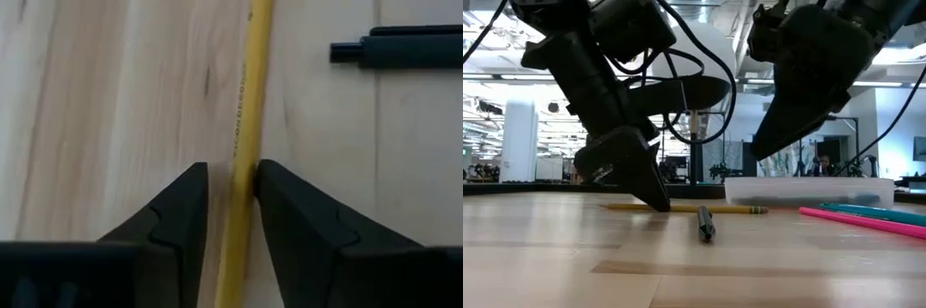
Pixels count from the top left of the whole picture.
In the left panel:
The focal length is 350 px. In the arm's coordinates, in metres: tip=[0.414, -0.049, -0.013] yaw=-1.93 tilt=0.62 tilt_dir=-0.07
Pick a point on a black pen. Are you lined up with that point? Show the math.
Black pen: pixel (444, 46)
Going straight down, the gripper lands at: (236, 178)
Gap right in the picture ≈ 0.058 m
Gap up in the picture ≈ 0.033 m
Picture right, in the arm's axes = (cos(yaw), sin(yaw)) = (cos(-1.93), sin(-1.93)) = (-0.352, -0.936)
Picture up, in the arm's axes = (-sin(yaw), cos(yaw)) = (0.936, -0.352)
Move = gap right · picture right + gap up · picture up = 0.058 · (-0.352, -0.936) + 0.033 · (0.936, -0.352) = (0.010, -0.066) m
Target = tip + move = (0.414, -0.049) + (0.010, -0.066) = (0.424, -0.115) m
Length of the move = √(0.010² + (-0.066)²) = 0.067 m
Lined up (within 0.02 m)? 0.067 ≥ 0.02, so no
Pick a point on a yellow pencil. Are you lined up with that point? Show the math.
Yellow pencil: pixel (247, 93)
Going straight down, the gripper lands at: (236, 178)
Gap right in the picture ≈ 0.005 m
Gap up in the picture ≈ 0.024 m
Picture right, in the arm's axes = (cos(yaw), sin(yaw)) = (cos(-1.93), sin(-1.93)) = (-0.352, -0.936)
Picture up, in the arm's axes = (-sin(yaw), cos(yaw)) = (0.936, -0.352)
Move = gap right · picture right + gap up · picture up = 0.005 · (-0.352, -0.936) + 0.024 · (0.936, -0.352) = (0.021, -0.013) m
Target = tip + move = (0.414, -0.049) + (0.021, -0.013) = (0.435, -0.062) m
Length of the move = √(0.021² + (-0.013)²) = 0.025 m
Lined up (within 0.02 m)? 0.025 ≥ 0.02, so no
